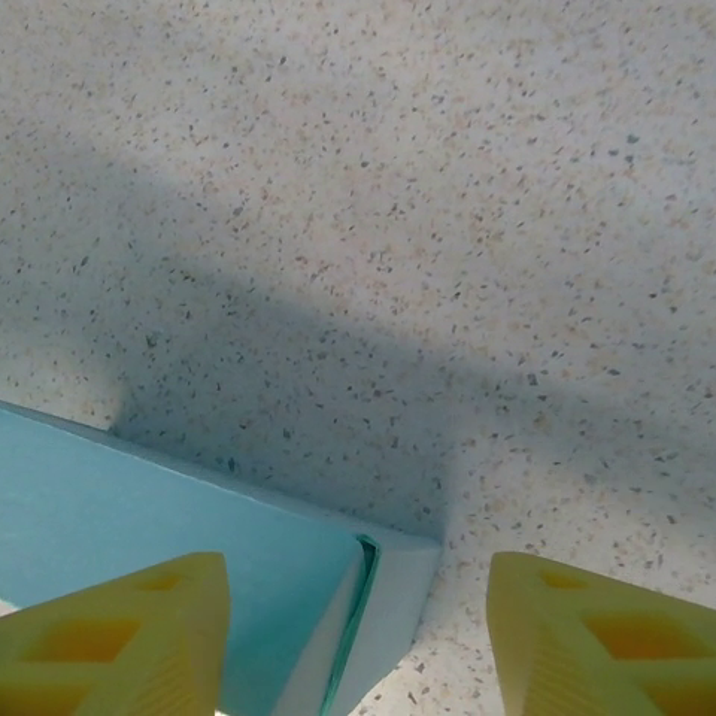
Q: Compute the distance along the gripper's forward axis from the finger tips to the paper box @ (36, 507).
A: roughly 36 millimetres
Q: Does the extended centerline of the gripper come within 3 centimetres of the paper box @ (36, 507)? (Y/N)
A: N
